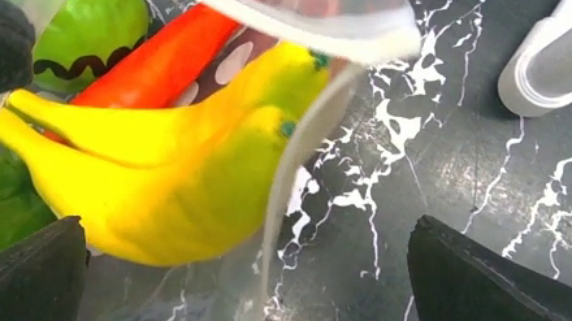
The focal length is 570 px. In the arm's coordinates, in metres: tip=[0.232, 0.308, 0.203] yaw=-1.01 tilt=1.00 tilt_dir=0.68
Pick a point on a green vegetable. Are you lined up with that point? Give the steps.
Green vegetable: at (91, 27)
Where the gripper would land if lowered vertically: (306, 222)
Error right in the picture ≈ -0.101 m
Error up in the picture ≈ 0.100 m
Picture right, in the arm's axes = (cos(yaw), sin(yaw)) = (cos(-1.01), sin(-1.01)) = (0.532, -0.847)
Picture up, in the arm's axes = (-sin(yaw), cos(yaw)) = (0.847, 0.532)
Move = error right × picture right + error up × picture up = -0.101 × (0.532, -0.847) + 0.100 × (0.847, 0.532) = (0.031, 0.139) m
Target = tip + move = (0.232, 0.308) + (0.031, 0.139) = (0.263, 0.447) m
Distance to move = √(0.031² + 0.139²) = 0.142 m
Lined up (within 0.02 m)? 0.142 ≥ 0.02, so no
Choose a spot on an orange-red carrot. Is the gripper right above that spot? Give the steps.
Orange-red carrot: at (163, 59)
Where the gripper would land if lowered vertically: (306, 222)
Error right in the picture ≈ -0.064 m
Error up in the picture ≈ 0.083 m
Picture right, in the arm's axes = (cos(yaw), sin(yaw)) = (cos(-1.01), sin(-1.01)) = (0.532, -0.847)
Picture up, in the arm's axes = (-sin(yaw), cos(yaw)) = (0.847, 0.532)
Move = error right × picture right + error up × picture up = -0.064 × (0.532, -0.847) + 0.083 × (0.847, 0.532) = (0.036, 0.098) m
Target = tip + move = (0.232, 0.308) + (0.036, 0.098) = (0.268, 0.406) m
Distance to move = √(0.036² + 0.098²) = 0.104 m
Lined up (within 0.02 m)? 0.104 ≥ 0.02, so no
